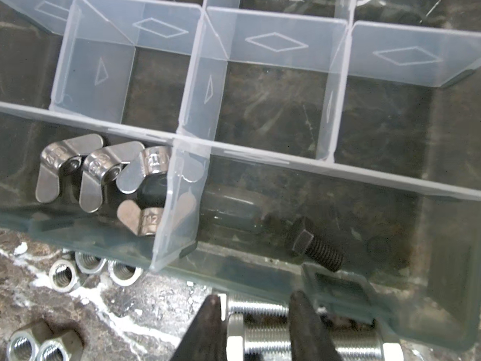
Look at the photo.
1. Tap the small silver nut seen at 62,348 on its side farthest from the black screw seen at 304,242. Does it scoot right or left as the camera sees it?
right
2. Seen from the camera, is the motion left or right when the hand shifts sideways from where the small silver nut seen at 62,348 is to where the black screw seen at 304,242 is?
right
3. Working up from the photo's lower edge, would the small silver nut seen at 62,348 be met sooner than the black screw seen at 304,242?
yes
